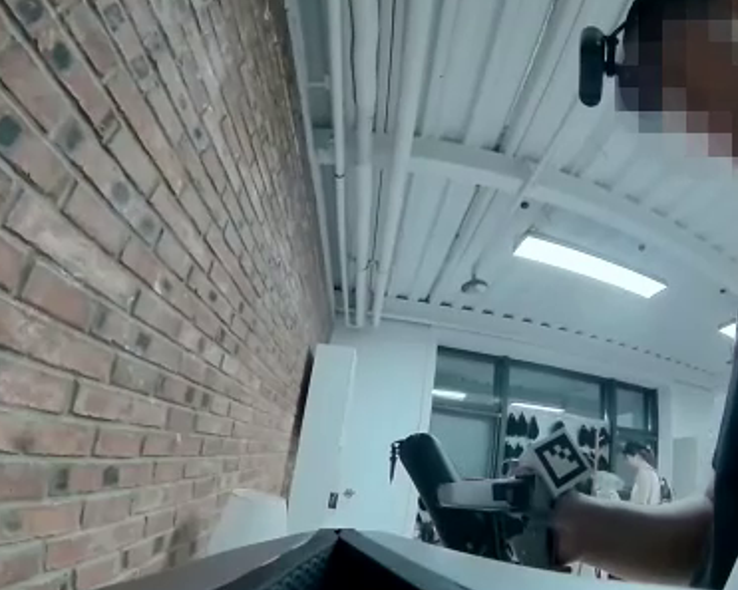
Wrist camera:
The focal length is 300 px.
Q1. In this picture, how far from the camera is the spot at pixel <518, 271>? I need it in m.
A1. 2.755 m.

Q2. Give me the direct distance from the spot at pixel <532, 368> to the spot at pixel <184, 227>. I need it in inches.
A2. Around 164.5 in.

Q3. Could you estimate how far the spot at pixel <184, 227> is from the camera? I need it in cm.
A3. I'd say 55.0 cm.

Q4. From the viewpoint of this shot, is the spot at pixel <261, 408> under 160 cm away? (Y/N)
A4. Y

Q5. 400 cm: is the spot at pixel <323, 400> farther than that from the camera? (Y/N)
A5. N

